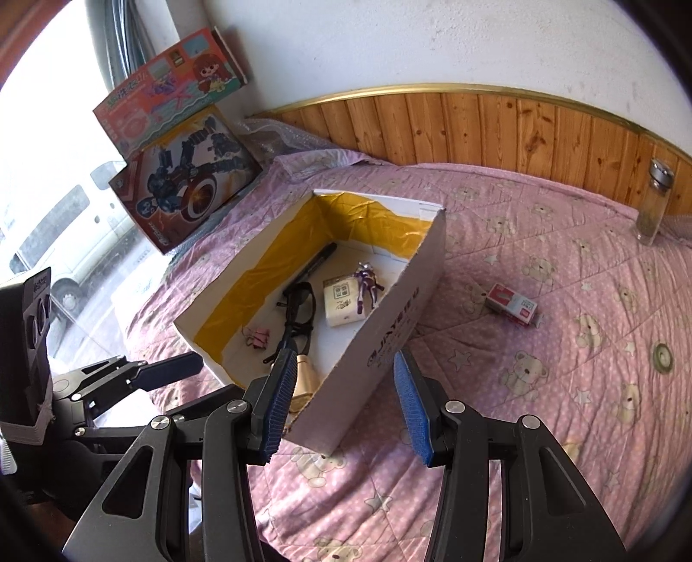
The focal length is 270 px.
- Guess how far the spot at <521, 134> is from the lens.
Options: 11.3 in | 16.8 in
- 16.8 in
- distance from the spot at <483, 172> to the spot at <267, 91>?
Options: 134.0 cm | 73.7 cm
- 73.7 cm
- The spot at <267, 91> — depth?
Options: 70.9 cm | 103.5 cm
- 70.9 cm
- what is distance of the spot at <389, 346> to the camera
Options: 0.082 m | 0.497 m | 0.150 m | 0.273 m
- 0.273 m
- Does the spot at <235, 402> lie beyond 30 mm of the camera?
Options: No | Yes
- Yes
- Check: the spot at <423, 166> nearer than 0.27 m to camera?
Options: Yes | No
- No
